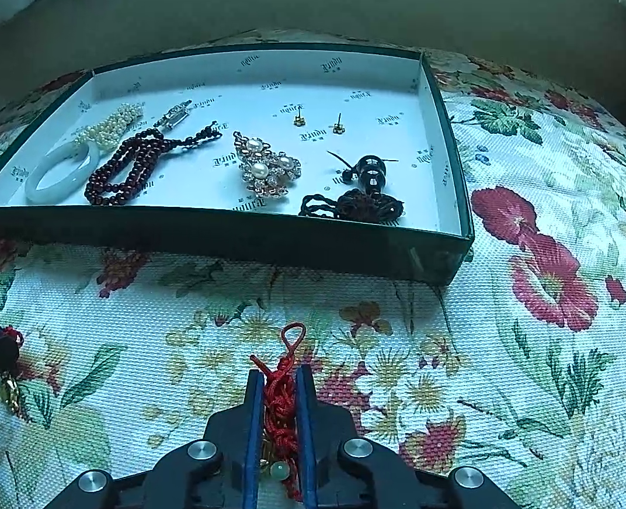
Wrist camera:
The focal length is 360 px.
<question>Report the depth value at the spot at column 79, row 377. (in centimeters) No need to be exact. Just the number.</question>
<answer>13</answer>
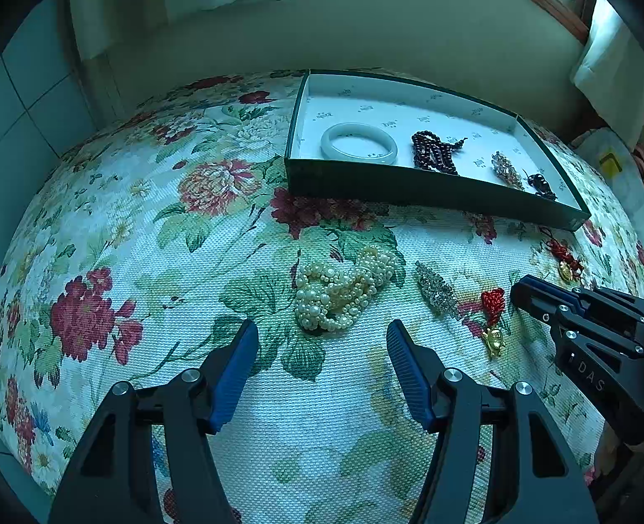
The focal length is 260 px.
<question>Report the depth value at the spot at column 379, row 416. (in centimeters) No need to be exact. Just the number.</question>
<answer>11</answer>
